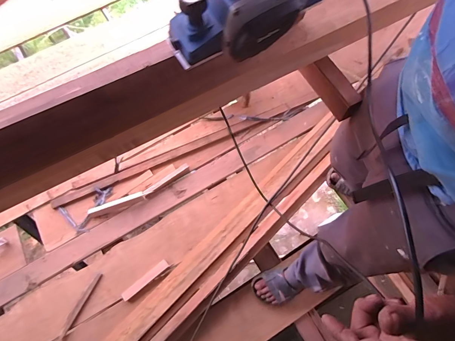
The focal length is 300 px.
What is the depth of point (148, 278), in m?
1.11
